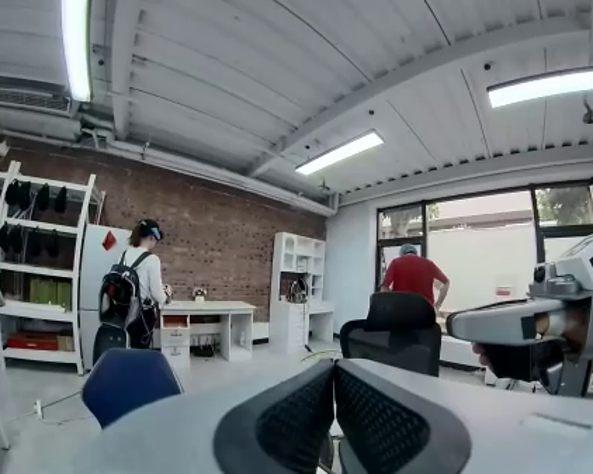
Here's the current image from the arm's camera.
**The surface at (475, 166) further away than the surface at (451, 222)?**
Nope

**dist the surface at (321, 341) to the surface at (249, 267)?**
Around 1.88 meters

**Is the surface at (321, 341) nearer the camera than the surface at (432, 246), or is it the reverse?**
The surface at (432, 246)

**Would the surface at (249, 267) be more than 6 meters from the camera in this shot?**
Nope

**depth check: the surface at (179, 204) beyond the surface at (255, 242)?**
Nope

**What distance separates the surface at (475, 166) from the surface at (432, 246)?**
Around 1.42 meters

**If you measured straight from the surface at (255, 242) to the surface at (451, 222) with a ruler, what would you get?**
Around 3.27 meters

